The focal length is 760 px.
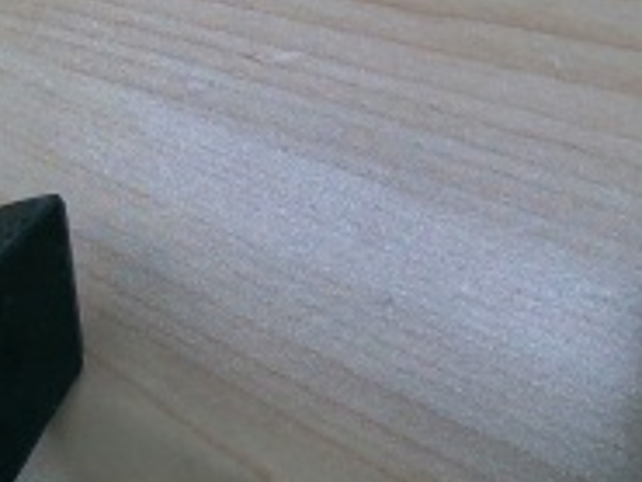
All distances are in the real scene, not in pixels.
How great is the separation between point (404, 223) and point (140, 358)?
41mm

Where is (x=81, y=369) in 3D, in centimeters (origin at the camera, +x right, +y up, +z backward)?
(-3.2, -1.7, -10.0)

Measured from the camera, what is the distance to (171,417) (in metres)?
0.097

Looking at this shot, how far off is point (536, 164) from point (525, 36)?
2.4cm

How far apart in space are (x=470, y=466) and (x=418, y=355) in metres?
0.015

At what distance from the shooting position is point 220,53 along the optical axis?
0.120 m

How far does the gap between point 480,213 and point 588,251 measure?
16 mm

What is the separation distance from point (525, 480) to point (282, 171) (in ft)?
0.176

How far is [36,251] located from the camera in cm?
8.2

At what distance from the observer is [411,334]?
102 mm

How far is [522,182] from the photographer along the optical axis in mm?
111

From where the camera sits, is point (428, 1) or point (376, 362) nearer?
point (376, 362)

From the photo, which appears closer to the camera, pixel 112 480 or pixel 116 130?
pixel 112 480

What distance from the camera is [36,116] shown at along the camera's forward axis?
116 mm

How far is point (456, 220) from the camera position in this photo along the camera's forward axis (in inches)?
4.26

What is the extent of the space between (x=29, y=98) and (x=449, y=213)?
0.220 feet

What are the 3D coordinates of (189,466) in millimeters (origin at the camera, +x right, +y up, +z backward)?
(-16, -28, -95)

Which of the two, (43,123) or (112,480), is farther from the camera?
(43,123)

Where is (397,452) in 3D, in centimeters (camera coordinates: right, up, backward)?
(1.0, -2.7, -9.5)

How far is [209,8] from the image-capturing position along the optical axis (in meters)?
0.124

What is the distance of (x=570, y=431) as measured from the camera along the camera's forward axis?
0.096 m
